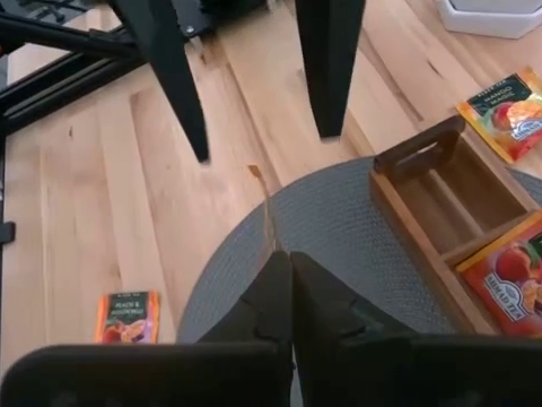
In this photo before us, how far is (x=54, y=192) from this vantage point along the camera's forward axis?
432 mm

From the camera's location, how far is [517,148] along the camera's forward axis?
12.00 inches

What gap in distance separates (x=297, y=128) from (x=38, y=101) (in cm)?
36.8

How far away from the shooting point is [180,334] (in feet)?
1.053

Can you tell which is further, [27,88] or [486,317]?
[27,88]

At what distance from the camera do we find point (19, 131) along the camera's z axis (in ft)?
1.637

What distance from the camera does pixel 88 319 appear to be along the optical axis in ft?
1.148

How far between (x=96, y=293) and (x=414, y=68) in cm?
39.3

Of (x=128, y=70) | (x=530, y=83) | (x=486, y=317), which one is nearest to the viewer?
(x=486, y=317)

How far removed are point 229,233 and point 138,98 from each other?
0.781ft

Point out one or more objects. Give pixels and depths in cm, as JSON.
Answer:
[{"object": "wooden tray", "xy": [436, 195], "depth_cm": 30.6}]

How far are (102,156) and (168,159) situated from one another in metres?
0.096

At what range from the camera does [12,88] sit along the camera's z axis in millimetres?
506

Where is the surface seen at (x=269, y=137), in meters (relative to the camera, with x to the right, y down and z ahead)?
(-0.002, -0.069, 0.384)

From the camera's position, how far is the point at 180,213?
374 mm

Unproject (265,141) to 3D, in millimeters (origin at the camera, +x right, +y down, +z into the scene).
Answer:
(-6, -64, 383)

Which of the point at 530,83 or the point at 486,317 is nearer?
the point at 486,317

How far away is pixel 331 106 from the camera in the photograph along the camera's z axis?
0.123m
